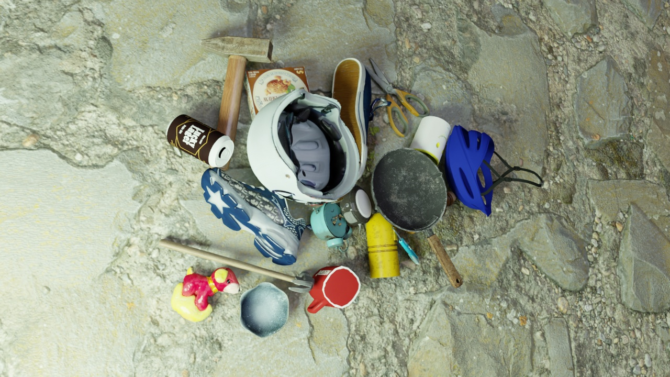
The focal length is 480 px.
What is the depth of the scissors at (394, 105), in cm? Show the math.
Edge pixels: (369, 58), (423, 117)
Real size across the line of sight ~ 20.8 cm
Size in the image = sqrt((423 - 369)**2 + (117 - 58)**2) = 80 px
Distance = focal length * real size / size in the image = 480 * 20.8 / 80 = 124.8 cm
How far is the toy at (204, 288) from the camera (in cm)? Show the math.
Edge pixels: (173, 292), (238, 292)
Real size across the line of sight ~ 13.3 cm
Size in the image = 238 - 173 = 65 px
Distance = focal length * real size / size in the image = 480 * 13.3 / 65 = 98.2 cm
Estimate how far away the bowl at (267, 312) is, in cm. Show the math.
Edge pixels: (264, 281), (264, 336)
Real size across the line of sight ~ 11.6 cm
Size in the image = 336 - 281 = 55 px
Distance = focal length * real size / size in the image = 480 * 11.6 / 55 = 101.2 cm
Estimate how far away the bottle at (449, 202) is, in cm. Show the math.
Edge pixels: (452, 191), (412, 233)
Real size across the line of sight ~ 14.3 cm
Size in the image = sqrt((452 - 412)**2 + (233 - 191)**2) = 58 px
Distance = focal length * real size / size in the image = 480 * 14.3 / 58 = 118.3 cm
